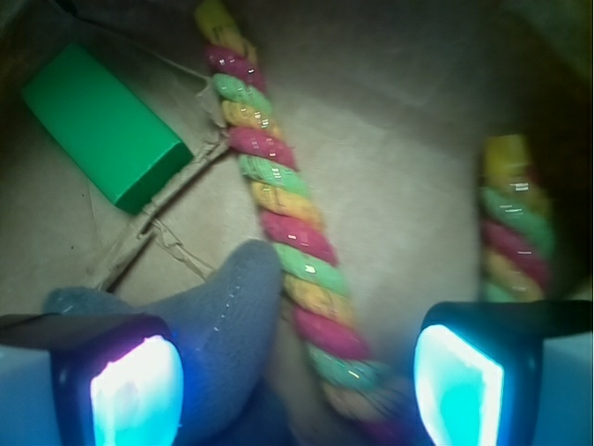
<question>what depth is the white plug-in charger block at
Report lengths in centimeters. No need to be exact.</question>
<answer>Not in this picture</answer>
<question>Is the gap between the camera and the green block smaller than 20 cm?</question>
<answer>Yes</answer>
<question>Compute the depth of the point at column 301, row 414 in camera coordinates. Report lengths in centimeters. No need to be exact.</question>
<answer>9</answer>
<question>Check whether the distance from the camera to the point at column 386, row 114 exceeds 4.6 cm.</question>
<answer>Yes</answer>
